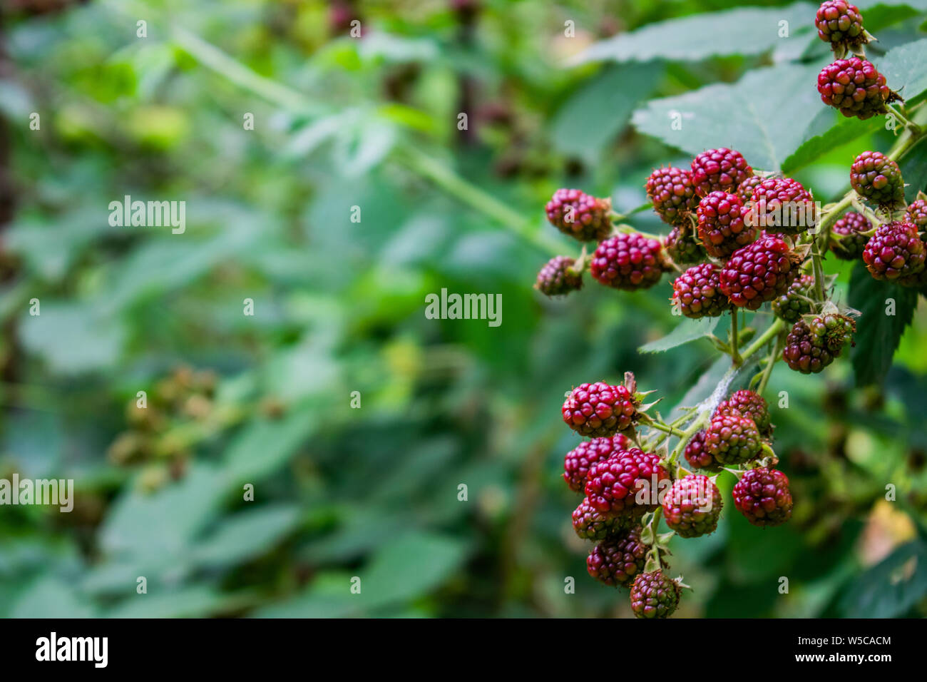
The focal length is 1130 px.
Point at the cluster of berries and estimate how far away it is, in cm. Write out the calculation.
Position in the image: (660, 486)
Edge pixels: (573, 520), (771, 432)
Size in pixels = sqrt((771 - 573)^2 + (520 - 432)^2) = 217 px
Physical size ≈ 4.1 cm
Depth = focal length * physical size / size in pixels = 1130 * 4.1 / 217 = 21.4 cm
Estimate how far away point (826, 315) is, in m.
0.210
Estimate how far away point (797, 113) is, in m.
0.265
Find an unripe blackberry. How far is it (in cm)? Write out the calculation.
Position in the image: (626, 483)
Edge pixels: (586, 494), (666, 469)
Size in pixels = sqrt((666 - 586)^2 + (494 - 469)^2) = 84 px
Physical size ≈ 1.6 cm
Depth = focal length * physical size / size in pixels = 1130 * 1.6 / 84 = 21.5 cm
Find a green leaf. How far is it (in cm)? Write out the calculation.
Position in the image: (740, 115)
Edge pixels: (638, 128), (821, 105)
Size in pixels = sqrt((821 - 638)^2 + (128 - 105)^2) = 184 px
Physical size ≈ 4.4 cm
Depth = focal length * physical size / size in pixels = 1130 * 4.4 / 184 = 27.0 cm
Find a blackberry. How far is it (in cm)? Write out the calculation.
Position in the image: (759, 272)
Edge pixels: (728, 297), (789, 247)
Size in pixels = sqrt((789 - 728)^2 + (297 - 247)^2) = 79 px
Physical size ≈ 1.4 cm
Depth = focal length * physical size / size in pixels = 1130 * 1.4 / 79 = 20.0 cm
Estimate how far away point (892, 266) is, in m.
0.207
